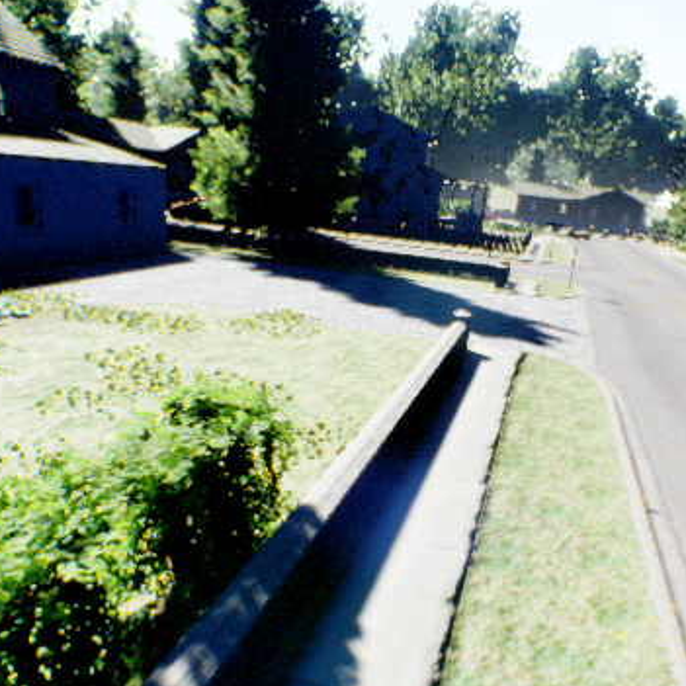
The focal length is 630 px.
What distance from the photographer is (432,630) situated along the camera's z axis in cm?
531

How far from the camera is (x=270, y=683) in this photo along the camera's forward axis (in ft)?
15.5

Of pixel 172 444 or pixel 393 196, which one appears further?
pixel 393 196

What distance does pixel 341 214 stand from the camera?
30.2 meters

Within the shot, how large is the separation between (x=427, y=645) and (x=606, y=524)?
328cm

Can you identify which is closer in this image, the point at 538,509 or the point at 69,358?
the point at 538,509

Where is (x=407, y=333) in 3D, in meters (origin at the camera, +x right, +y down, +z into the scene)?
(1.88, -0.24, 17.16)

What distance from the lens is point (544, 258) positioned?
41504mm

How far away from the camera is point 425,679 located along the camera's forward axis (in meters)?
4.75

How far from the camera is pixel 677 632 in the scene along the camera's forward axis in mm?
5257

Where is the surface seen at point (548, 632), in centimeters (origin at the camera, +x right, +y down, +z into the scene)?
(187, 263, 527)

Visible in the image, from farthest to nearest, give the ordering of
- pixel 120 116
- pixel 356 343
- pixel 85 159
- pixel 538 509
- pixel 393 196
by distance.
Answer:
pixel 120 116, pixel 393 196, pixel 85 159, pixel 356 343, pixel 538 509

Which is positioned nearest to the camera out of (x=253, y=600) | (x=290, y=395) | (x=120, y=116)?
(x=253, y=600)

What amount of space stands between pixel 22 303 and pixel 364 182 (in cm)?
3661

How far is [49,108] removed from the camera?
98.3ft

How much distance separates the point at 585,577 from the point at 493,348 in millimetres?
9944

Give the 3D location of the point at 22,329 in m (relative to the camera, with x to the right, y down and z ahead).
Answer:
(-6.77, -0.21, 14.93)

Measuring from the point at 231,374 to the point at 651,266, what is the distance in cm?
4126

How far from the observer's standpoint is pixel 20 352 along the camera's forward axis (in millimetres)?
13208

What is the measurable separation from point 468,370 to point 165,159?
54723 millimetres

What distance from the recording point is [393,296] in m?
22.8

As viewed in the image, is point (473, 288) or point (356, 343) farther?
point (473, 288)

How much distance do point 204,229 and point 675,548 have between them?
29230mm
